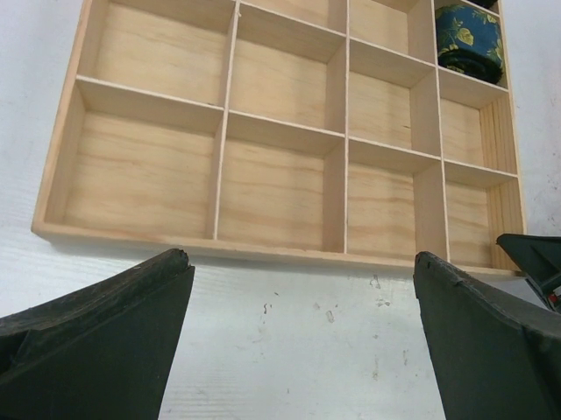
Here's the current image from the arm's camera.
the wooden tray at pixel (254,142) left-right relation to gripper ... left
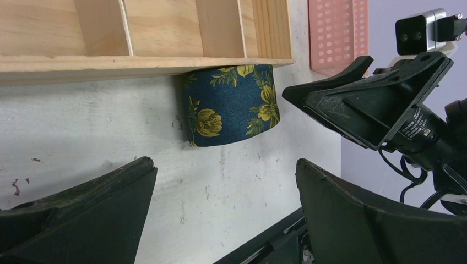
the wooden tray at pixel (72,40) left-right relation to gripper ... left
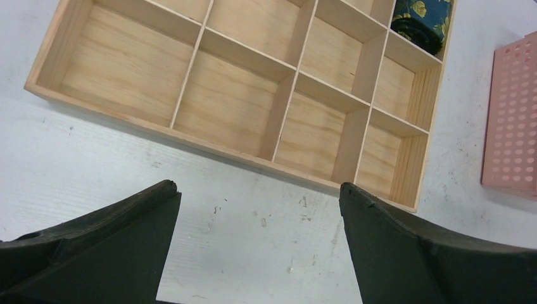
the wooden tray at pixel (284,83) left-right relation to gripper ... right
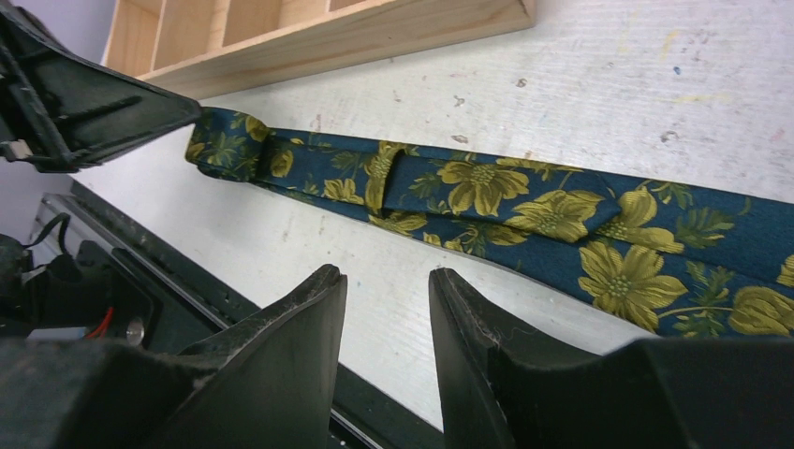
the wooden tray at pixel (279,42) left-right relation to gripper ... left
